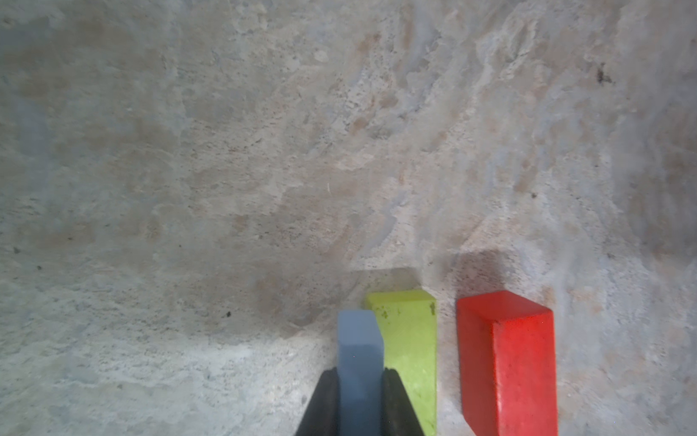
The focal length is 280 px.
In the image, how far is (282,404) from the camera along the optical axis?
13.0 centimetres

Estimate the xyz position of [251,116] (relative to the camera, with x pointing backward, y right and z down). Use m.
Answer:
(-0.122, -0.041, -0.040)

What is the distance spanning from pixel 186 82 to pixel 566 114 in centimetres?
18.2

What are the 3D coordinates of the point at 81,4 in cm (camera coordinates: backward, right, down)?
(-11.1, -10.0, -7.6)

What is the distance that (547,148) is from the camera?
5.70 inches

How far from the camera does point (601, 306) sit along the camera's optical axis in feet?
0.509

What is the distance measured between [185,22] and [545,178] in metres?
0.179

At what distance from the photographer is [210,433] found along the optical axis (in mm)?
126

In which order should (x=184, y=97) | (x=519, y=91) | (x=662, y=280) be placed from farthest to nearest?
(x=662, y=280) → (x=519, y=91) → (x=184, y=97)

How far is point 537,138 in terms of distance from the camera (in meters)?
0.144

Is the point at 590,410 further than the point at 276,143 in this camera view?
Yes

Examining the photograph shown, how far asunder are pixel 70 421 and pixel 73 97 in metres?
0.120

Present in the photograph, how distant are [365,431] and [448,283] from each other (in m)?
0.078

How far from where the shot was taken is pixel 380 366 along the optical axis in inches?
3.50

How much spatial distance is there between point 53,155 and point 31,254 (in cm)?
3.7

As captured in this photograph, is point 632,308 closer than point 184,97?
No

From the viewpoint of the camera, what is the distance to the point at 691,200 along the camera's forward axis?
161 millimetres

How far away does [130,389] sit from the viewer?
0.393 ft

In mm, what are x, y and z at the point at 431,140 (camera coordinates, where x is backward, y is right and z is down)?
(-135, 40, -34)

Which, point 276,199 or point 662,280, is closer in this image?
point 276,199

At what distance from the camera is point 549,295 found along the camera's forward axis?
149mm

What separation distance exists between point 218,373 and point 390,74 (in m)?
0.146

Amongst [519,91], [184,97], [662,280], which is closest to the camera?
[184,97]
